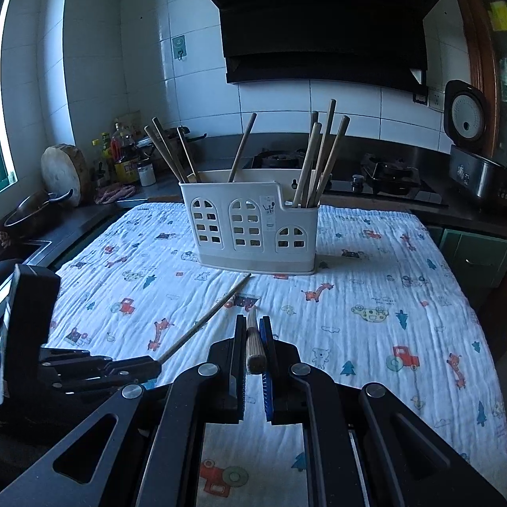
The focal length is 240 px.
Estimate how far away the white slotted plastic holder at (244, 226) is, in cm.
34.8
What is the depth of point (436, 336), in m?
0.23
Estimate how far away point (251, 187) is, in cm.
29.3
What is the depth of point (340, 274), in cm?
35.2
